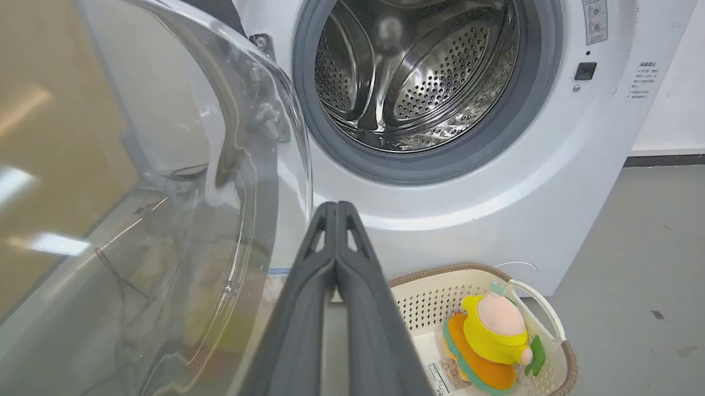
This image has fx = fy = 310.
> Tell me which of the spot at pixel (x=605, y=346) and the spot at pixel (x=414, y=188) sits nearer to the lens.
The spot at pixel (x=414, y=188).
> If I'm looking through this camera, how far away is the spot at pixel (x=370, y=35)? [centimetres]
~71.2cm.
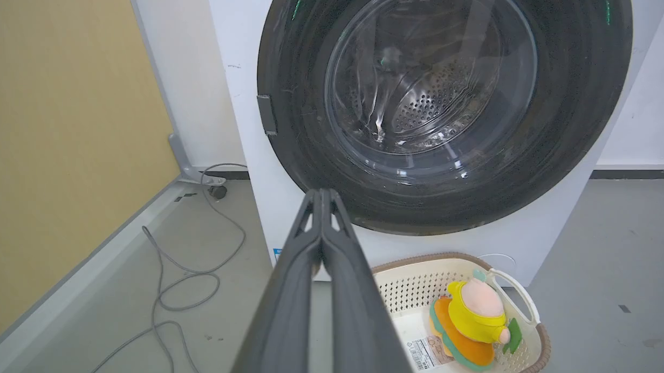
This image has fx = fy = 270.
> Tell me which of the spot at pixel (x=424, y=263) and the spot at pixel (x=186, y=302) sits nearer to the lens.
The spot at pixel (x=424, y=263).
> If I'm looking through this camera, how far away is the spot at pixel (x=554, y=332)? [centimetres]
~55.2cm.
